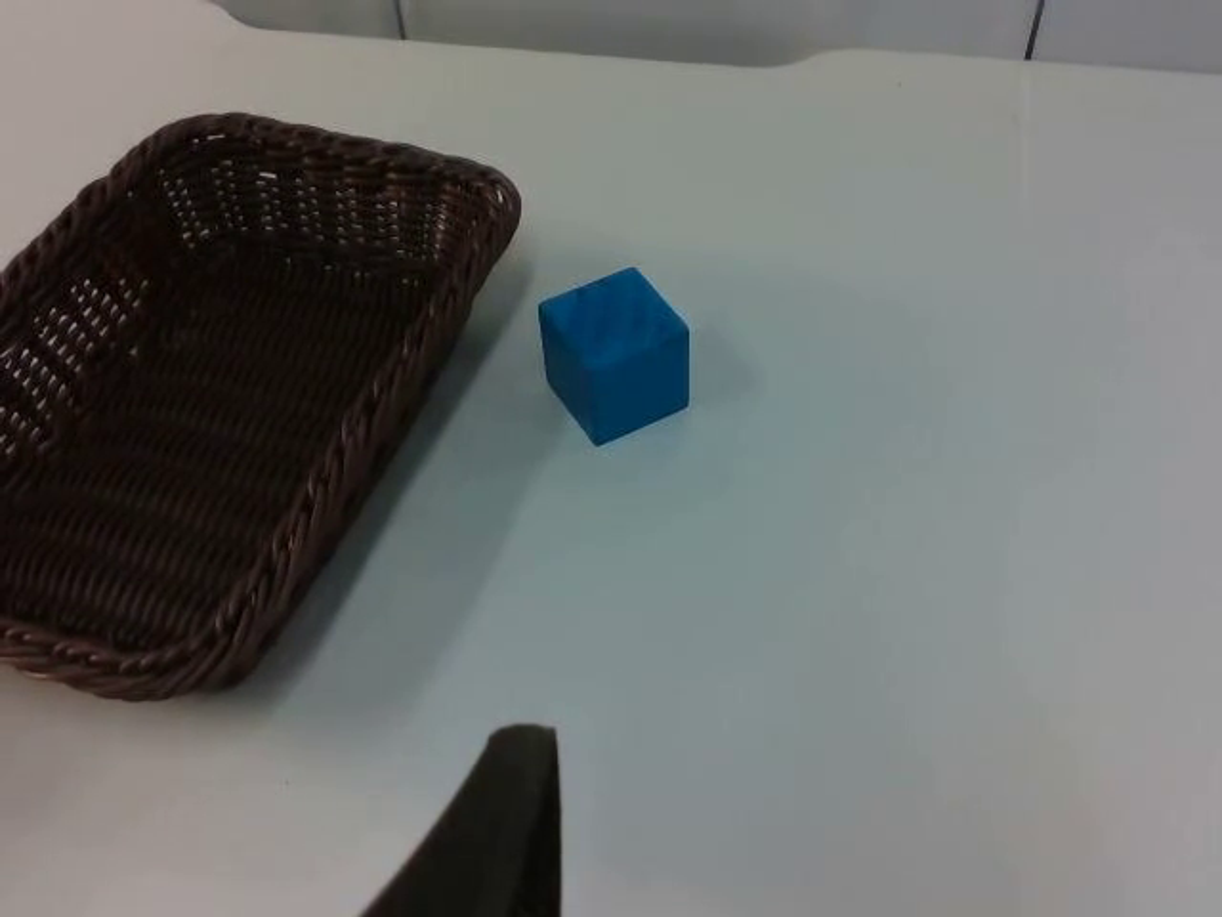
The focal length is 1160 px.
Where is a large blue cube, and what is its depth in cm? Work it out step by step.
Location: (613, 335)
Opposite edges: (588, 284), (647, 423)
Apparent span = sqrt((647 - 588)**2 + (423 - 284)**2) = 151 px
Physical span ~ 6.6 cm
Distance = focal length * physical span / apparent span = 1160 * 6.6 / 151 = 50.7 cm
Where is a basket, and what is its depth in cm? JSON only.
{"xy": [231, 325], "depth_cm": 55.0}
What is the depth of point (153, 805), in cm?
40.9
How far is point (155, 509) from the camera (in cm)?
47.7
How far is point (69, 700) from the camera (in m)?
0.437
